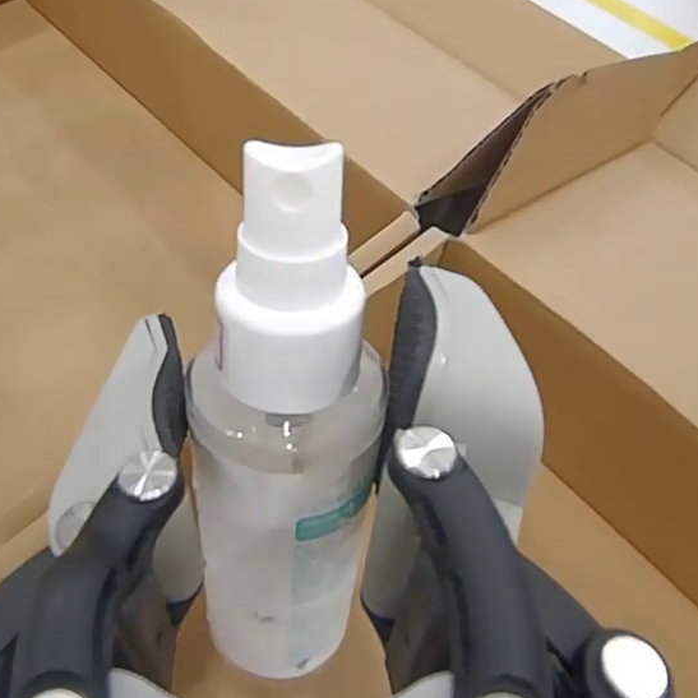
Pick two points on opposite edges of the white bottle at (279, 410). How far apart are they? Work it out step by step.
True size ≈ 3.5 cm
Endpoints: (189, 410), (384, 410)
Apparent size = 384 − 189 = 195 px
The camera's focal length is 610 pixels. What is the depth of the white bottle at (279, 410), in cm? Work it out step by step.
Distance from the camera = focal length × true size / apparent size = 610 × 3.5 / 195 = 10.9 cm
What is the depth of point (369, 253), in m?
0.207
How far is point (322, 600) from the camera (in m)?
0.135
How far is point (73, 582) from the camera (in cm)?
7.3
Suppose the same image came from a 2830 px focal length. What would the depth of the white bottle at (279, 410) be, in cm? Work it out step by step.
Distance from the camera = focal length × true size / apparent size = 2830 × 3.5 / 195 = 50.8 cm
